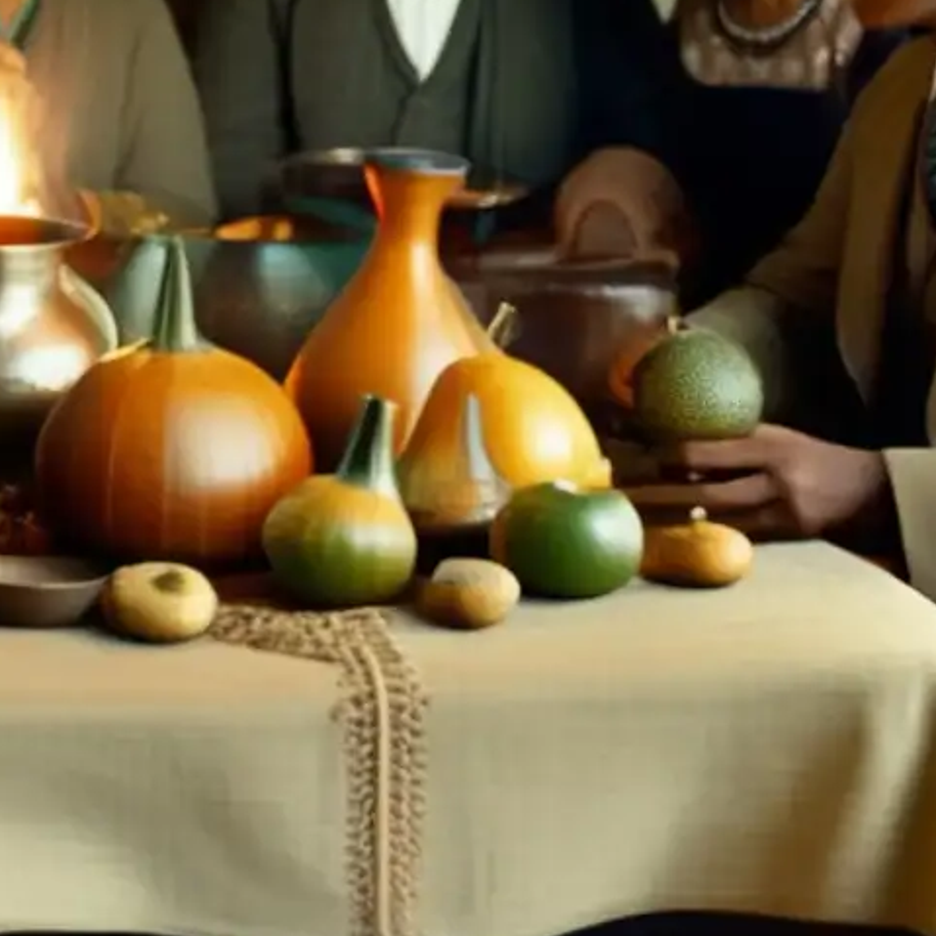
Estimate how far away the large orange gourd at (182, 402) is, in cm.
153.1
